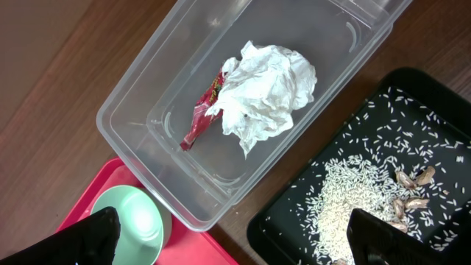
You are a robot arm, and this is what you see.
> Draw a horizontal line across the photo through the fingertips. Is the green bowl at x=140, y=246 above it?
No
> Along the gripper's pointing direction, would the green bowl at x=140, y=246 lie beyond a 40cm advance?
No
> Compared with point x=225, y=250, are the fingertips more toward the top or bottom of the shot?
Top
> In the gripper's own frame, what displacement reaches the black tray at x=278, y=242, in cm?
5.9 to the right, then 19.1 down, then 15.3 forward
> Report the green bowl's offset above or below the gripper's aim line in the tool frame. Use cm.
22.2 down
